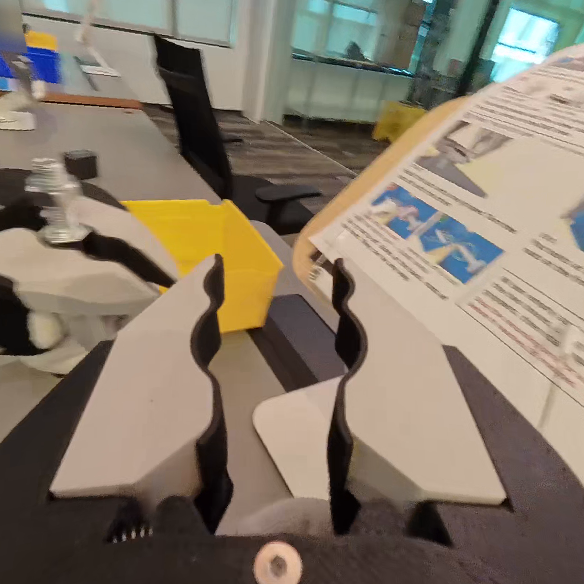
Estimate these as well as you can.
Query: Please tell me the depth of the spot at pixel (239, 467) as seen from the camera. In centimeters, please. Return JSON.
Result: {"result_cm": 36.1}
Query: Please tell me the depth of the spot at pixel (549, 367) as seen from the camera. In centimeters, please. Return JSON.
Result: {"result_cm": 22.8}
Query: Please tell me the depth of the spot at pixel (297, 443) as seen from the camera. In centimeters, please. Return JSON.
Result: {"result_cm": 39.0}
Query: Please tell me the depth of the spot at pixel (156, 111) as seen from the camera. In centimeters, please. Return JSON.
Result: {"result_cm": 474.1}
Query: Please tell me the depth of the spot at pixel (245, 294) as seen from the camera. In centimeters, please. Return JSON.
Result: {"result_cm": 47.9}
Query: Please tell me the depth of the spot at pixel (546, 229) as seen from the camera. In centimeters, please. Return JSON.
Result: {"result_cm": 27.1}
